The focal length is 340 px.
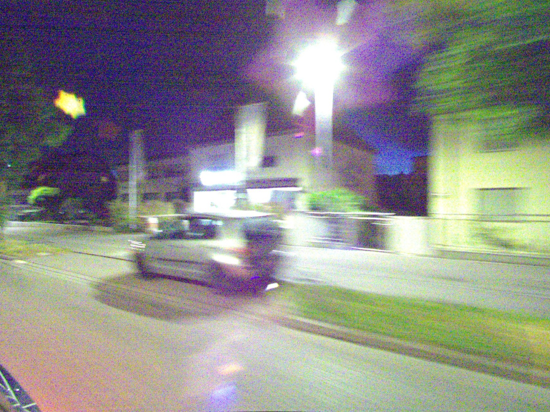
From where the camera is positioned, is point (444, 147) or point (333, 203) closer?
point (333, 203)

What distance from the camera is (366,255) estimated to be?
10.0 metres

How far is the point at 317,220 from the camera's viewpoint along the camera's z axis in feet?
41.6

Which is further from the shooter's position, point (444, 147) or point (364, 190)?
point (364, 190)

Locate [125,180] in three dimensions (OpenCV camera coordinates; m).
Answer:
(-16.23, -2.73, 37.13)

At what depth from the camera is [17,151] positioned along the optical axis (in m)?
14.1

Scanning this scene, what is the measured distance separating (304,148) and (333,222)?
812 cm

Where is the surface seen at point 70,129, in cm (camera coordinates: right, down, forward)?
(-829, -302, 1385)

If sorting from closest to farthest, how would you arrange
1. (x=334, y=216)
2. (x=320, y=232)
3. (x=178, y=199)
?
(x=334, y=216), (x=320, y=232), (x=178, y=199)

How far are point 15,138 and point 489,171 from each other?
1881 centimetres

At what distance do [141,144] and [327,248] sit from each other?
1365 centimetres

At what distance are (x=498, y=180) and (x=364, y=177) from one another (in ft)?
40.5

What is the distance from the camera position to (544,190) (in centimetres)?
1322

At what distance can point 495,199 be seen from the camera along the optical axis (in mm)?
14314

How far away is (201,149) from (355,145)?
10.9m

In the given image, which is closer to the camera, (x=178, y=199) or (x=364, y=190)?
(x=364, y=190)

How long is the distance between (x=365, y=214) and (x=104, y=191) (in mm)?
53343

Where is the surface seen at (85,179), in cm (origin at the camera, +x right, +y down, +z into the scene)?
(-2871, -399, 5179)

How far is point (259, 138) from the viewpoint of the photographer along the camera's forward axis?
14784 mm

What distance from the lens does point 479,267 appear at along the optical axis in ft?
26.0

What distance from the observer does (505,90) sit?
11.3 ft

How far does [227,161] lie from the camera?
22.8 m

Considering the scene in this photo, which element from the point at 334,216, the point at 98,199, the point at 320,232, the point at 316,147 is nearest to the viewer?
the point at 334,216
